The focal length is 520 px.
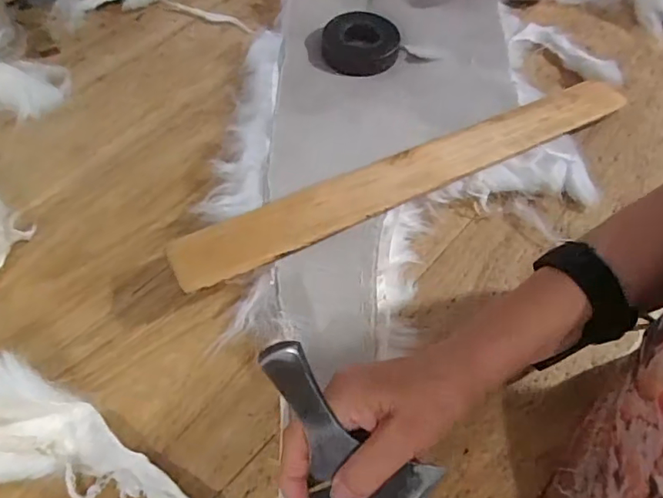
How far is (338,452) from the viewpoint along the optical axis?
0.300 m

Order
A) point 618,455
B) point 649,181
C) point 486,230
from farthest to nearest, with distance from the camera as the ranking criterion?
point 649,181 > point 486,230 > point 618,455

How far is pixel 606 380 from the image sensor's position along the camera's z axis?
1.205 ft

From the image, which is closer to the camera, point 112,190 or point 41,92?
point 112,190

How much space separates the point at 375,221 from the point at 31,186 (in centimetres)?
33.2

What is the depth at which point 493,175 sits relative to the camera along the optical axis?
0.492m

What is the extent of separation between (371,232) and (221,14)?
0.410 metres

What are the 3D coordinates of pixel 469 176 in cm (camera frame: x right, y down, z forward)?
(13.0, -6.8, 48.7)

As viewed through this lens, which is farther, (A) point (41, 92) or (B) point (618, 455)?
(A) point (41, 92)

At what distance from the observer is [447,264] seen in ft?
1.497

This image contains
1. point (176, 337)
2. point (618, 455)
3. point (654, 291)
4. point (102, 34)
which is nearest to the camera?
point (618, 455)

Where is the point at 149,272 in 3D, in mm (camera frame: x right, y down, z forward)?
(-154, 20, 439)

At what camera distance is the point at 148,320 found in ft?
1.374

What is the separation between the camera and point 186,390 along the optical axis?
1.270ft

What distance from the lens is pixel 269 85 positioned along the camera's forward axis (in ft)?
1.800

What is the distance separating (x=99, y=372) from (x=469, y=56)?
515 mm

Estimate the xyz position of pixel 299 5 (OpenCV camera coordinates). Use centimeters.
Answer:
(-3.9, -29.9, 63.9)

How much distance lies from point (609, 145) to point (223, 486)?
50.1cm

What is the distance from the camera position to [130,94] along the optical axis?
563 millimetres

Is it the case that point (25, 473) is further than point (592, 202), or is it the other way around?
point (592, 202)

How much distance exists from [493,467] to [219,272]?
0.799 feet

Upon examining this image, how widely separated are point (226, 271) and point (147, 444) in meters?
0.134

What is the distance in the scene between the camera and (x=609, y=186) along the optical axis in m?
0.519
